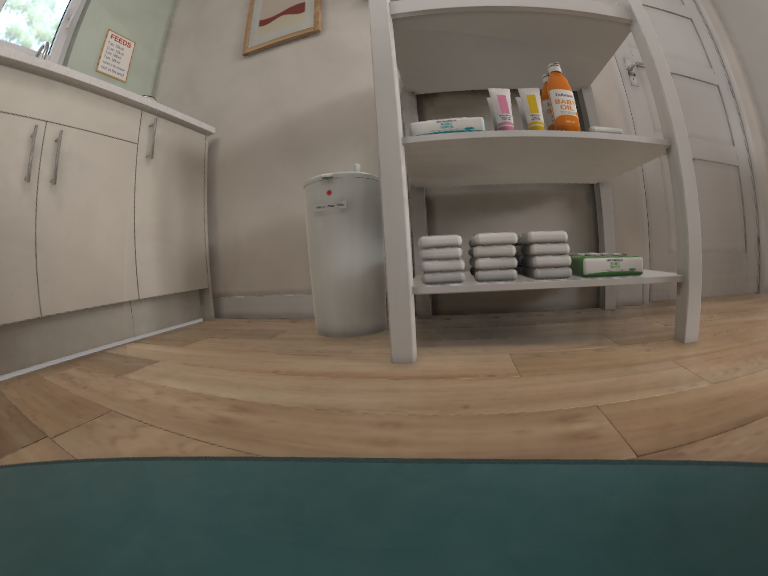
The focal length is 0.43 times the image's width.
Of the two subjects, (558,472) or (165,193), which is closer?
(558,472)

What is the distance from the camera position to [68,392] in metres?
0.457

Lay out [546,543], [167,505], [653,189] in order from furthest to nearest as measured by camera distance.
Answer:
1. [653,189]
2. [167,505]
3. [546,543]

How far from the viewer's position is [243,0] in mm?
1244

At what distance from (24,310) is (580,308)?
179.2 cm

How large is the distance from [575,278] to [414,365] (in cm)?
39.8

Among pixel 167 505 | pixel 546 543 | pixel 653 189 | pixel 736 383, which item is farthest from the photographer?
pixel 653 189

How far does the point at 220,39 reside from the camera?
1.293 metres

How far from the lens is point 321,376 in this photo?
2.068ft

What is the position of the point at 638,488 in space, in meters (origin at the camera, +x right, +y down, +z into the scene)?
(0.236, 0.186, 0.202)

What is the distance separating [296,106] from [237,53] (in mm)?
562

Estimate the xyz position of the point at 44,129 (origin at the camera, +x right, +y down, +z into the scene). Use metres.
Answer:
(-0.986, -0.460, 0.510)

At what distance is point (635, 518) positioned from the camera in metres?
0.169

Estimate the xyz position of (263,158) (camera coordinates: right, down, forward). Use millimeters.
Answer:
(-524, -563, 1298)

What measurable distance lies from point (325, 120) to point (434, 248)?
2.866ft

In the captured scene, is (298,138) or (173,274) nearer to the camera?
(173,274)

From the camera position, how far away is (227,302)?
4.559 ft

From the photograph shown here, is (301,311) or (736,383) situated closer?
(736,383)

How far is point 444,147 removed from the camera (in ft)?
2.245

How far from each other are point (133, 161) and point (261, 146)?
0.568 m

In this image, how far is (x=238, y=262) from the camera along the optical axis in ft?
4.499

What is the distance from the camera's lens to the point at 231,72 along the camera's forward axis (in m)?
1.295

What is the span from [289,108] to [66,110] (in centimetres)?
91.6
